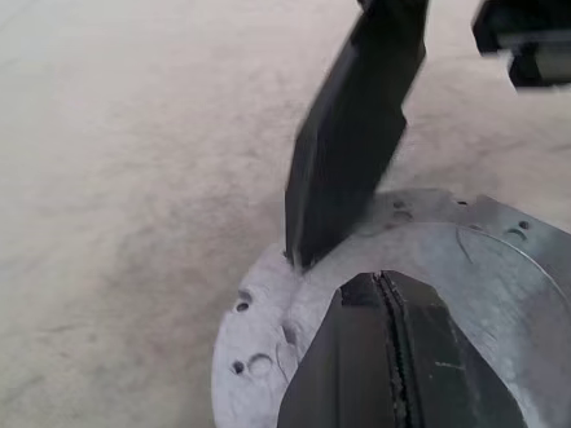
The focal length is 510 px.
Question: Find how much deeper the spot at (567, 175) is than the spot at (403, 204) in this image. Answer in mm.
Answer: 25 mm

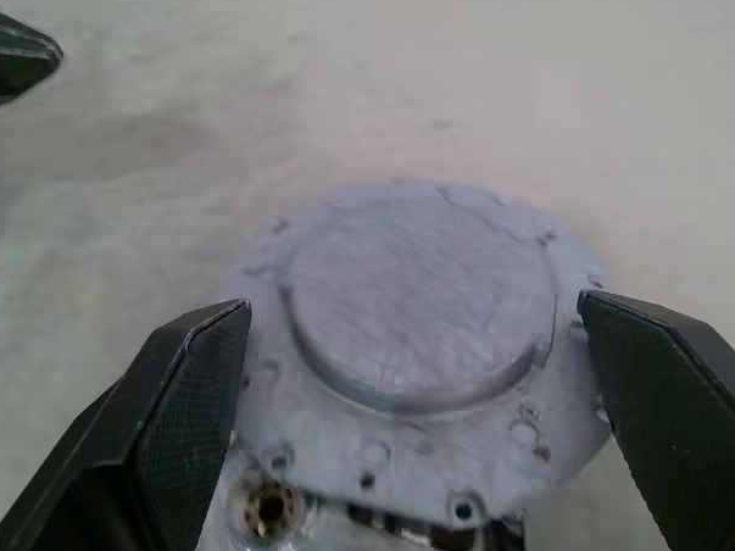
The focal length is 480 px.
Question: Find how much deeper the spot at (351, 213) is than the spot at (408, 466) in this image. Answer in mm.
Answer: 34 mm

